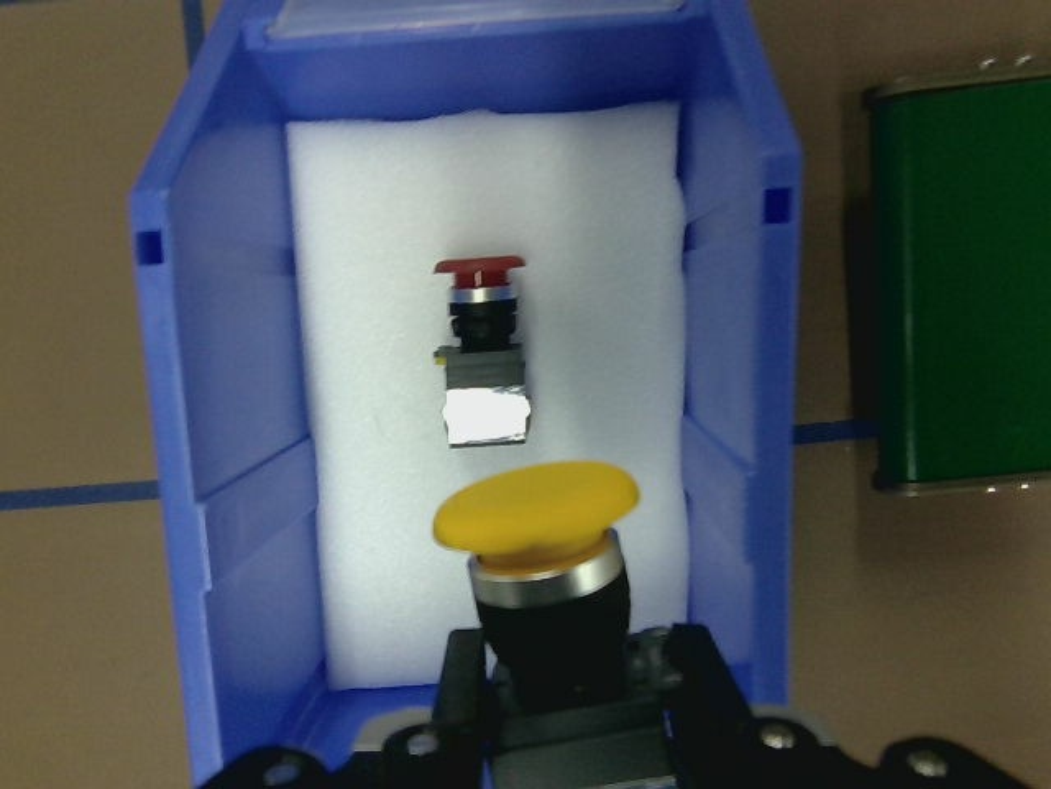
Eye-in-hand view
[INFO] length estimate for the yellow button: 4.2 centimeters
